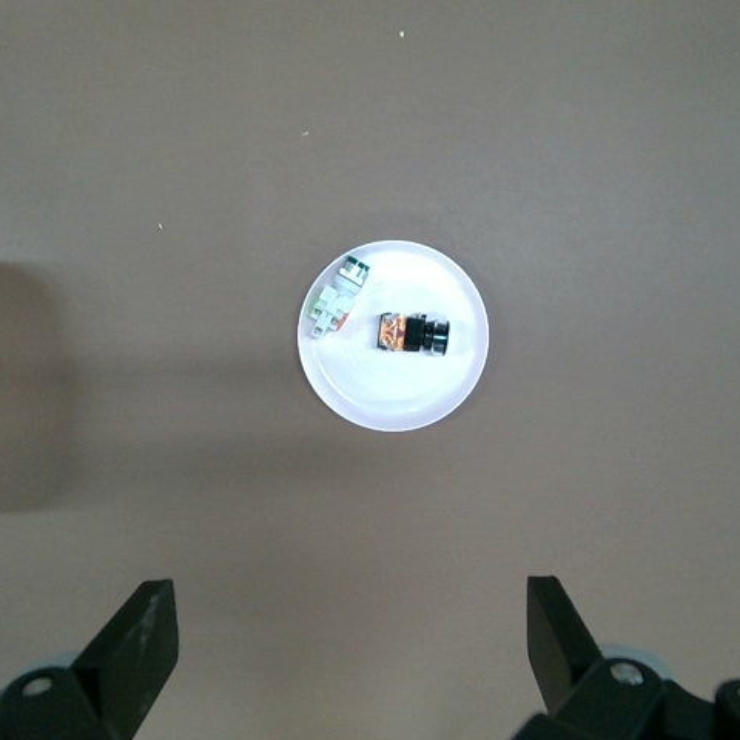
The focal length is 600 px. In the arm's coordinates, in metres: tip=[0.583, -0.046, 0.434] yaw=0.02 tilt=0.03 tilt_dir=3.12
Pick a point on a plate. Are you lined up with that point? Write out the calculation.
Plate: at (389, 392)
Spot straight below the gripper: (389, 382)
Gap right in the image ≈ -0.001 m
Gap up in the image ≈ -0.010 m
Image right, in the arm's axes = (cos(yaw), sin(yaw)) = (cos(0.02), sin(0.02)) = (1.000, 0.020)
Image up, in the arm's axes = (-sin(yaw), cos(yaw)) = (-0.020, 1.000)
Move = gap right × image right + gap up × image up = -0.001 × (1.000, 0.020) + (-0.010) × (-0.020, 1.000) = (-0.001, -0.010) m
New position = tip + move = (0.583, -0.046) + (-0.001, -0.010) = (0.582, -0.056) m
Length of the move = √((-0.001)² + (-0.010)²) = 0.010 m
Lined up (within 0.02 m)? 0.010 < 0.02, so yes
